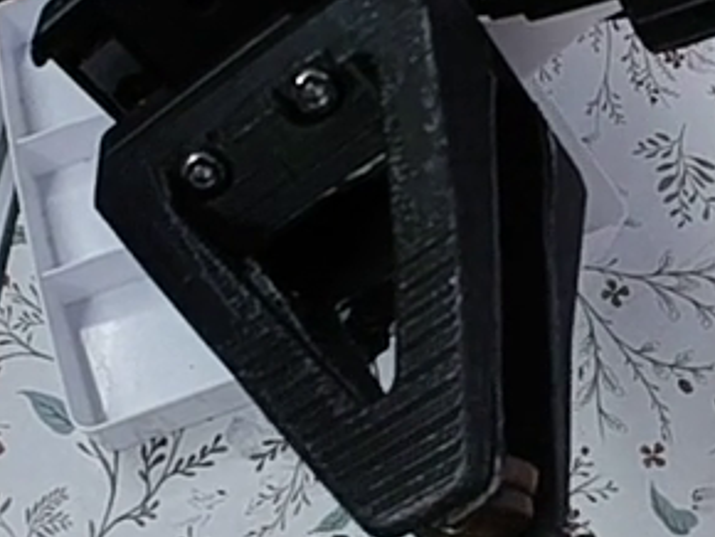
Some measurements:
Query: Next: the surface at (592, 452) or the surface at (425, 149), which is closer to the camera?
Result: The surface at (425, 149)
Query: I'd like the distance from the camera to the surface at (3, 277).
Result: 40.4 centimeters
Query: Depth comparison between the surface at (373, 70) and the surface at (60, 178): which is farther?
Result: The surface at (60, 178)
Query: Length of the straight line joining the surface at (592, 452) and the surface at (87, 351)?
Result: 23.5 centimeters
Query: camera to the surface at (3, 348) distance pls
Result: 38.5 centimeters
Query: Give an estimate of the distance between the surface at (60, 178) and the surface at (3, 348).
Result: 9.7 centimeters
